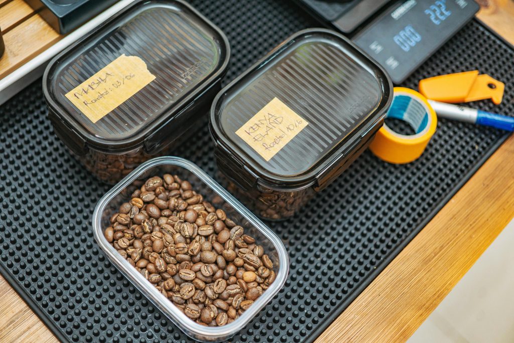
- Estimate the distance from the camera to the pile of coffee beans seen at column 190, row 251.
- It's 0.684 m away.
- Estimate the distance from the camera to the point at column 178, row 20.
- It's 0.727 m away.
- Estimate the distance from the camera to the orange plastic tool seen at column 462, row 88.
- It's 0.778 m away.
